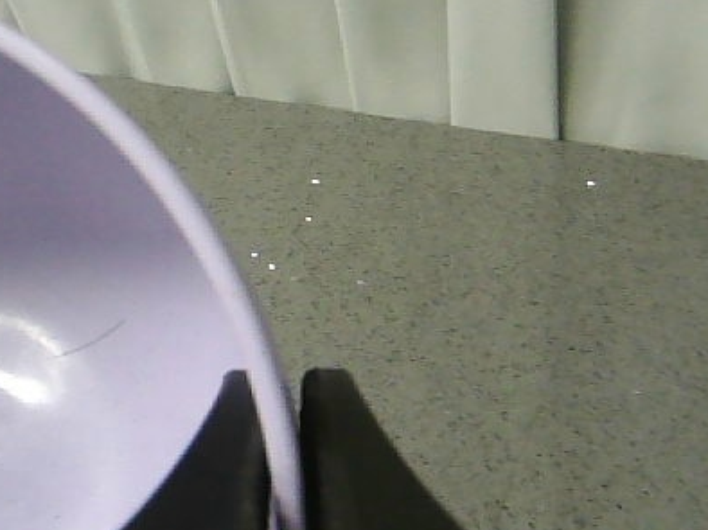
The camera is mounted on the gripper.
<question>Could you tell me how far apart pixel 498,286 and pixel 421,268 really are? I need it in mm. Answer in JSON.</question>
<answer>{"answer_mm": 58}</answer>
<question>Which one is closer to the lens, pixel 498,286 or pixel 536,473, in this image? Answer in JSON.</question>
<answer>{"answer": "pixel 536,473"}</answer>
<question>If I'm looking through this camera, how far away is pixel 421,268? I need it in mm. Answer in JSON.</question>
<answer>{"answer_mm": 662}</answer>
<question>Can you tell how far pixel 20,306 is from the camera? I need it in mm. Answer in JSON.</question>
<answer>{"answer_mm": 166}</answer>
